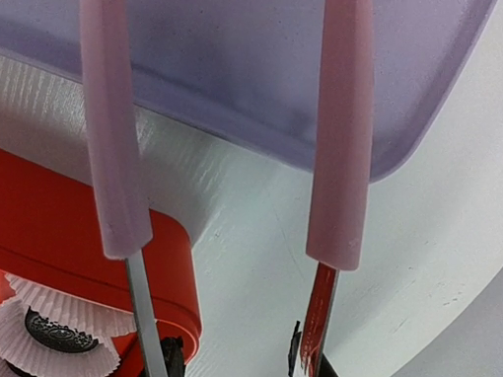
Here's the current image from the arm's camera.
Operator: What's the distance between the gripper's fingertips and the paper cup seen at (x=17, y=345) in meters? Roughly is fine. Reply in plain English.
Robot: It measures 0.15 m.
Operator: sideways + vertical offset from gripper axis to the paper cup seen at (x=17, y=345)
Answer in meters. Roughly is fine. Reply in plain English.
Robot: The gripper should go 0.13 m left and 0.07 m down.
